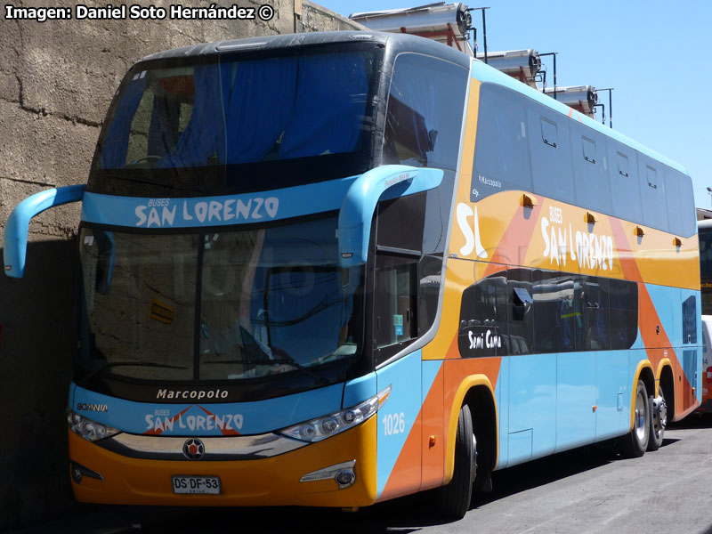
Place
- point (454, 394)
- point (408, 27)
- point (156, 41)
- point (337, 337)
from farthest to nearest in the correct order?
point (408, 27) > point (156, 41) > point (454, 394) > point (337, 337)

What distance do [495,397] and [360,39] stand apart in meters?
4.41

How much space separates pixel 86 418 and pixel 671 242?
54.7 feet

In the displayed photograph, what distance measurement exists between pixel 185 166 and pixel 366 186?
247 cm

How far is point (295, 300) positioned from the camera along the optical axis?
14.0 meters

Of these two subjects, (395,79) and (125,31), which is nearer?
(395,79)

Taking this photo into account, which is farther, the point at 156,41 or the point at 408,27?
the point at 408,27

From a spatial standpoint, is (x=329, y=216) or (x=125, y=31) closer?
(x=329, y=216)

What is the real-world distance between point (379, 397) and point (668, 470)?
10024 millimetres

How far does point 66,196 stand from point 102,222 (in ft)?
3.00

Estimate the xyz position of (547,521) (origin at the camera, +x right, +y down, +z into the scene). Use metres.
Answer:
(1.70, 2.26, 16.45)

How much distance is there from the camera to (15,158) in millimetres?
17007

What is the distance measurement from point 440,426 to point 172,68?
154 inches

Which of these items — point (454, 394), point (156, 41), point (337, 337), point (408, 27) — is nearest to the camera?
point (337, 337)

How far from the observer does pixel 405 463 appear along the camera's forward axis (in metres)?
14.8

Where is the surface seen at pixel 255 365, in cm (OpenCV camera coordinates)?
(-76, 74, 1401)

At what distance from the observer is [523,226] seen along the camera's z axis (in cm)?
1959

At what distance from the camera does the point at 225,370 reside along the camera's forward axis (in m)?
14.1

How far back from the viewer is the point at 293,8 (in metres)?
24.2

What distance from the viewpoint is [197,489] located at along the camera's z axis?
14.1 m

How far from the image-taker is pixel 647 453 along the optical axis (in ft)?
90.5

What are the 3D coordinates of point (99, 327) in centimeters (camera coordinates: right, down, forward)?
(-206, 48, 1494)

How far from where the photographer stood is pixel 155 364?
14.5 m
